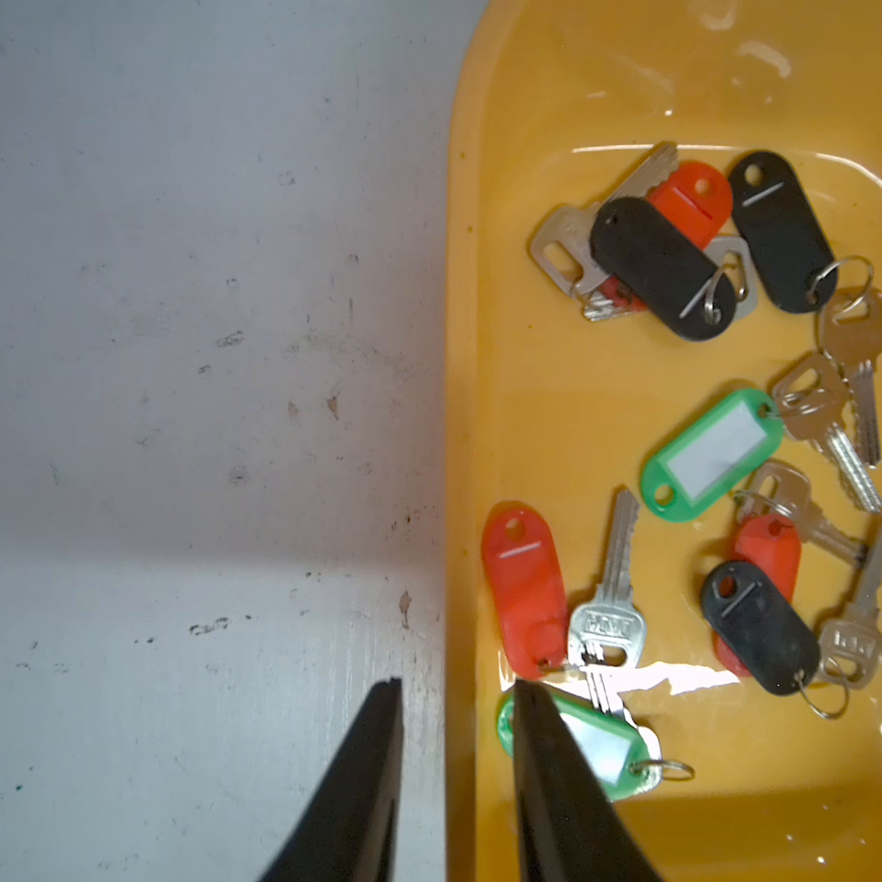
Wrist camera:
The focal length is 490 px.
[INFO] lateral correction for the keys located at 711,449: right
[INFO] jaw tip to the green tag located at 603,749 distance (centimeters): 8
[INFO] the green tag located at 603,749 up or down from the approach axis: down
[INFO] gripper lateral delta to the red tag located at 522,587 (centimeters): right: 2
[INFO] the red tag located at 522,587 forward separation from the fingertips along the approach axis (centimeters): 5
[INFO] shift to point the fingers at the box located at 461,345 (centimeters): right: 0, up: 6
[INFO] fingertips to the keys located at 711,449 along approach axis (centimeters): 7
